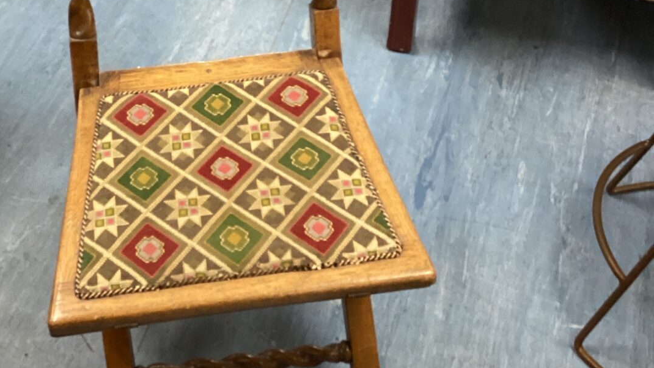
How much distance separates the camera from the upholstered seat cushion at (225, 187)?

64.4 in or so.

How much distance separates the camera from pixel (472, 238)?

79.5 in or so.

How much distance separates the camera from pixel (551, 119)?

86.0 in or so.

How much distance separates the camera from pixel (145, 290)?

60.9 in or so.

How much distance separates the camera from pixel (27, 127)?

87.0 in or so.

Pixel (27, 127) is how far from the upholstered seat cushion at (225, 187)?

~25.7 in

